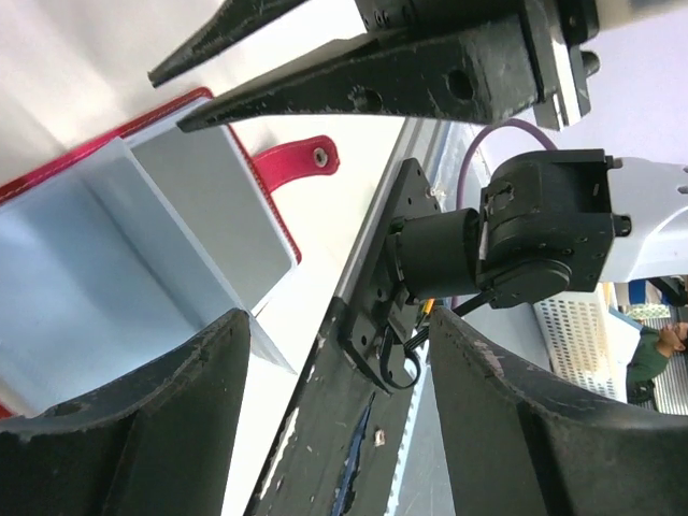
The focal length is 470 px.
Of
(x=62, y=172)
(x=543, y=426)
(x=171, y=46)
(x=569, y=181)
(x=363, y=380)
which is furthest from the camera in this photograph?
(x=363, y=380)

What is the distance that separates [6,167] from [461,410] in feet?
0.513

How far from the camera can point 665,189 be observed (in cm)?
25.5

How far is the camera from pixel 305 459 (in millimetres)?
247

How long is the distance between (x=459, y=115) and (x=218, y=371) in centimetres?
8.4

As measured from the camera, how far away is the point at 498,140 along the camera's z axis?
60.7 cm

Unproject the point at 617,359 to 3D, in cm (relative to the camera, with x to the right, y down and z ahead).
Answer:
(44.9, 16.7, 75.6)

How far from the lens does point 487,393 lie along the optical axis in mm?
88

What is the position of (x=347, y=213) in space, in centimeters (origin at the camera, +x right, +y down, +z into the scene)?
(0.3, -3.1, 32.1)

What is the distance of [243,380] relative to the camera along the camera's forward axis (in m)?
0.138

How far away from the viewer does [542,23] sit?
0.096m

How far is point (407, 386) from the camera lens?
1.132ft

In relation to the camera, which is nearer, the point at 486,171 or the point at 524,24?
the point at 524,24

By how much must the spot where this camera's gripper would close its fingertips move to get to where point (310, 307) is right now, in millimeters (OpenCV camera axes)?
(-18, 10, 122)

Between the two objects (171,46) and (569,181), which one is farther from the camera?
(569,181)

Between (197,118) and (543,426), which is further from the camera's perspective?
(197,118)

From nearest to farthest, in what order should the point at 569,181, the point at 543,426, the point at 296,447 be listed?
the point at 543,426 < the point at 296,447 < the point at 569,181

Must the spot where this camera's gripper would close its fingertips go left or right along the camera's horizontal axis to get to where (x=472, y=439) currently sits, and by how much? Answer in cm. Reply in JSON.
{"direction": "right", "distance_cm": 2.9}

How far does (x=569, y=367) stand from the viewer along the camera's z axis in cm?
77.0

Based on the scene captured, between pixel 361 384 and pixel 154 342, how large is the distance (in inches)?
6.11

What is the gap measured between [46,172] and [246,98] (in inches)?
2.91

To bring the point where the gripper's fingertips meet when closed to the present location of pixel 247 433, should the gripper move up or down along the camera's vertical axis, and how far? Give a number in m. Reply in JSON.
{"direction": "down", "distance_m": 0.064}

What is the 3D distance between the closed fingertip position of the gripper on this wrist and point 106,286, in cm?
8.6

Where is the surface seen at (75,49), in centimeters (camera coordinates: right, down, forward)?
(-10.1, -7.8, 17.4)

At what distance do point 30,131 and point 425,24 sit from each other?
13.3 centimetres

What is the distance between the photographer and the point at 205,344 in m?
0.107

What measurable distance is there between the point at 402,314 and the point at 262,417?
0.460 ft
